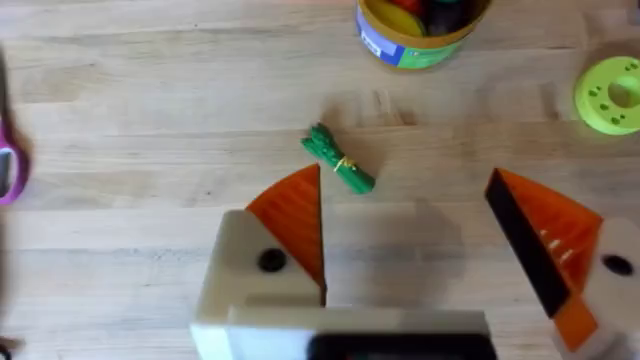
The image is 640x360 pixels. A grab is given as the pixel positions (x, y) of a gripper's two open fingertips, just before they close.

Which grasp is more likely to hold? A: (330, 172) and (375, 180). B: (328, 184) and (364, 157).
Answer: B

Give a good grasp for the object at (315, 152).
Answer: [[323, 174], [351, 151]]

